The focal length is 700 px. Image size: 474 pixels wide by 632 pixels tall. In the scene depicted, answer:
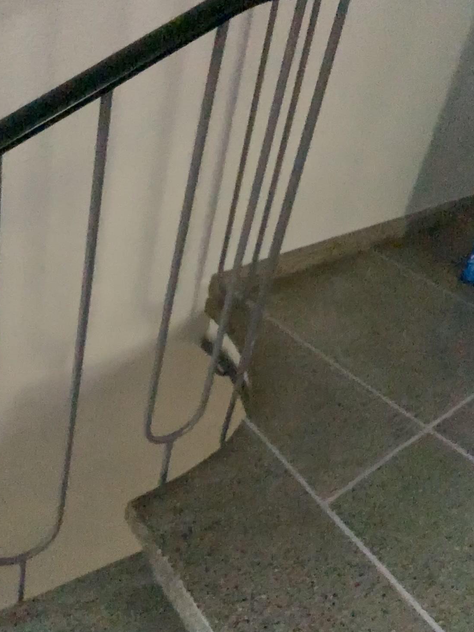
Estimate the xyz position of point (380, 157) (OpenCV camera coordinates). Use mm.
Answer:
(468, -517, 2290)

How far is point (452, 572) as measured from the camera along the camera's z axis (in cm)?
133

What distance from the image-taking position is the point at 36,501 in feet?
6.31

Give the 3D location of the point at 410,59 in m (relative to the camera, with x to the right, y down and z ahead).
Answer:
(0.52, -0.78, 2.14)

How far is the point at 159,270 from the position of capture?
1806mm

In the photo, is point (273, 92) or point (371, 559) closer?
point (273, 92)

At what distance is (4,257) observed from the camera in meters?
1.42

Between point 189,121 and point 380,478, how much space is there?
2.97 feet

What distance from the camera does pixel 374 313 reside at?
212 cm

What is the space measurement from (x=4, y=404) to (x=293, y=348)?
0.74m

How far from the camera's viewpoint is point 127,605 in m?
1.32

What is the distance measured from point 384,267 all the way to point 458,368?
0.56 m

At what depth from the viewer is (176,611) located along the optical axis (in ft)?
4.13

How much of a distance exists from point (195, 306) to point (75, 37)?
0.88 metres

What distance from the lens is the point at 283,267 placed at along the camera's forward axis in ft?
7.18

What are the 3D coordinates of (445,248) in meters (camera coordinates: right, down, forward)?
(0.79, -0.26, 2.65)

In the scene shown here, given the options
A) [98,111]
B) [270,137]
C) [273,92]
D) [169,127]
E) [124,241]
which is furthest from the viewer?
[124,241]

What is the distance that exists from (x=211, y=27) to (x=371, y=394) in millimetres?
1090

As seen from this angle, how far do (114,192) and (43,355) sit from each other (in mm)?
428

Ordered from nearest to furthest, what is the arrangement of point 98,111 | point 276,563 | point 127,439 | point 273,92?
point 98,111
point 273,92
point 276,563
point 127,439

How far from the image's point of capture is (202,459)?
59.7 inches

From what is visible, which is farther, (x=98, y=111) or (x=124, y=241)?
(x=124, y=241)

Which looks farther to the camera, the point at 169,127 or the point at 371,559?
the point at 169,127
